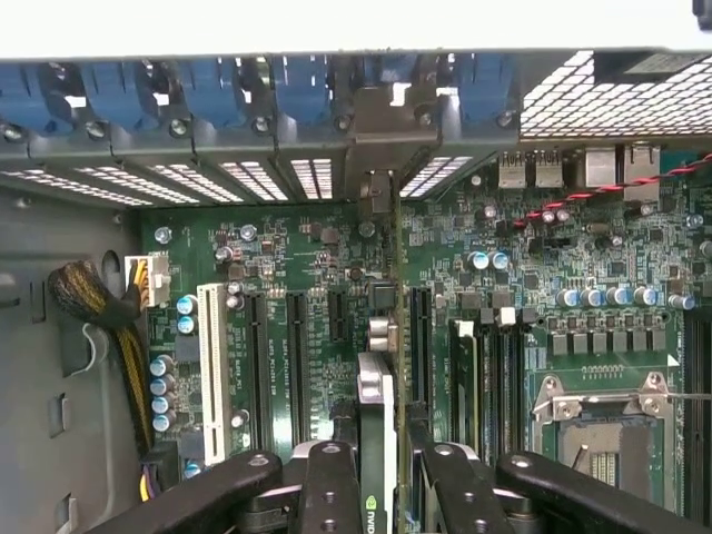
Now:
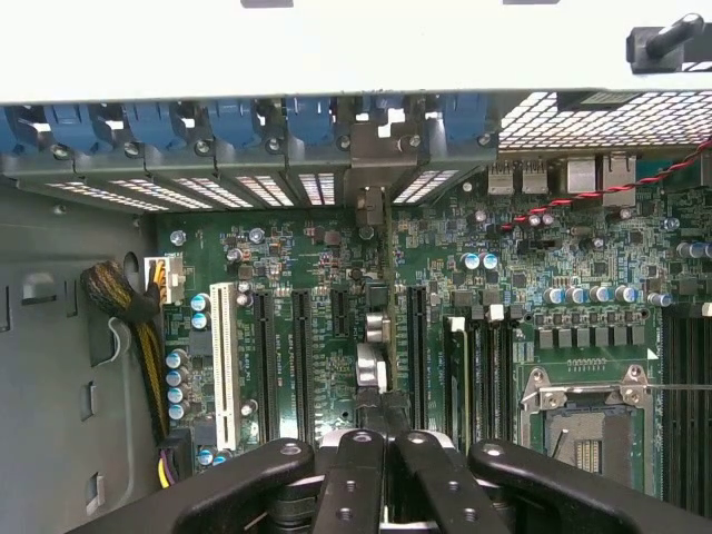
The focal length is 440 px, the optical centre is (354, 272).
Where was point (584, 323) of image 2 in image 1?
[600, 327]
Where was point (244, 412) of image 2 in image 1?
[234, 423]
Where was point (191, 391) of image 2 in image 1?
[178, 400]
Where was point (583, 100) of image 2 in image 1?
[629, 68]
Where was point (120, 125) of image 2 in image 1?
[82, 102]
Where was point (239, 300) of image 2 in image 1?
[229, 303]
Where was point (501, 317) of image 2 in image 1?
[512, 321]
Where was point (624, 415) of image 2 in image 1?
[643, 426]
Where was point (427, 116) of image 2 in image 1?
[439, 92]
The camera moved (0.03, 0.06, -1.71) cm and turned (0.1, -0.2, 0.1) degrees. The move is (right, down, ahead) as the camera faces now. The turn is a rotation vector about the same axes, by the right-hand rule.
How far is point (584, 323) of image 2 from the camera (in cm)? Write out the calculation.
Same point in image 1: (600, 327)
Lens distortion: small
With the camera's turn undone = (600, 327) rotated by (-0.1, 0.2, -0.1) degrees = (602, 327)
Shift in x = 602 - 584 = 18 px
Pixels from centre = 602 - 354 = 248 px
Depth = (focal length * move right - pixels from centre * move ahead) / shift = (440 * 0.03 - 248 * (-1.71)) / 18 = (13.2 - (-424.08)) / 18 = 437.28 / 18 = 24.3 cm
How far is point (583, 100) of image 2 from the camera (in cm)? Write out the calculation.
Same point in image 1: (629, 68)
Lens distortion: small
With the camera's turn undone = (629, 68) rotated by (-0.1, 0.2, -0.1) degrees = (631, 68)
Shift in x = 631 - 583 = 48 px
Pixels from centre = 631 - 354 = 277 px
Depth = (focal length * move right - pixels from centre * move ahead) / shift = (440 * 0.03 - 277 * (-1.71)) / 48 = (13.2 - (-473.67)) / 48 = 486.87 / 48 = 10.1 cm
